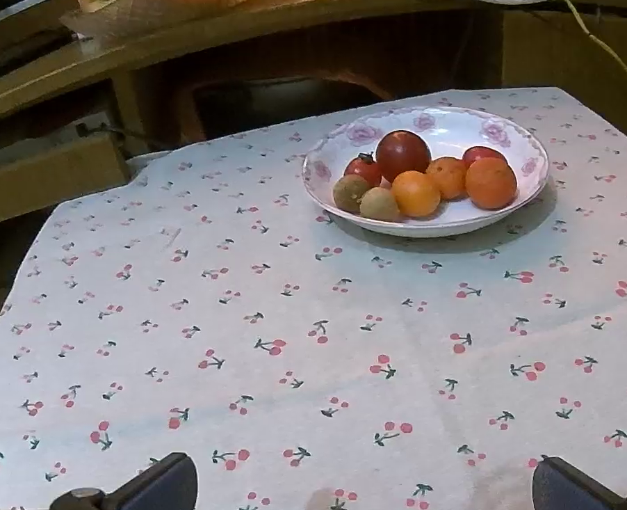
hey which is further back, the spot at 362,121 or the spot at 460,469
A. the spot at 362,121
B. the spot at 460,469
A
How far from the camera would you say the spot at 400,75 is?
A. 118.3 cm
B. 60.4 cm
B
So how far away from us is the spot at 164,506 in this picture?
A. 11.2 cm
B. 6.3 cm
A
